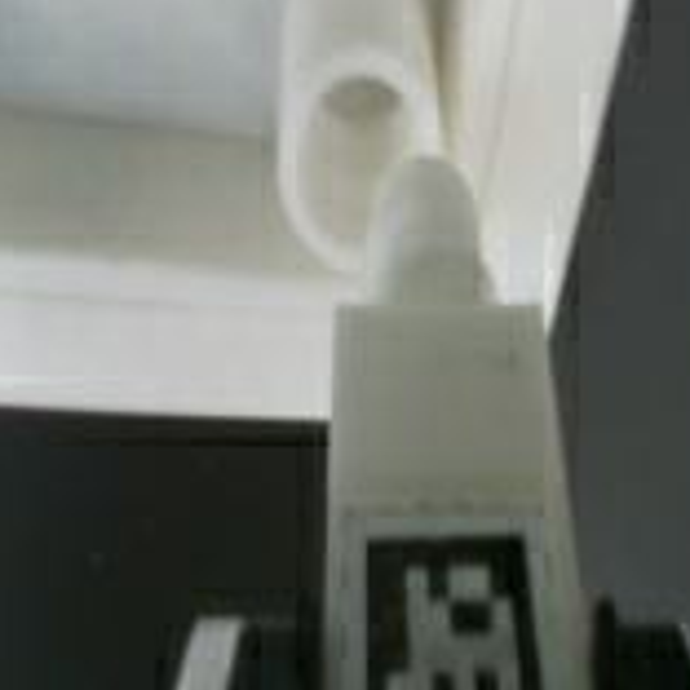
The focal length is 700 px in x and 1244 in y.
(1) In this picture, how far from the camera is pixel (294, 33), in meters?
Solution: 0.141 m
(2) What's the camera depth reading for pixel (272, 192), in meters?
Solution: 0.162 m
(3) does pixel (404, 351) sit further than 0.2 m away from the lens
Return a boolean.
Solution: false
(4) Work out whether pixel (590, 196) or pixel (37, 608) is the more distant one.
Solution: pixel (37, 608)
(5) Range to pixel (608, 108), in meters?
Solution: 0.168 m
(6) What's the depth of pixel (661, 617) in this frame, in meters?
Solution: 0.276 m
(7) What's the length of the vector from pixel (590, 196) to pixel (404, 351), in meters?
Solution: 0.116 m
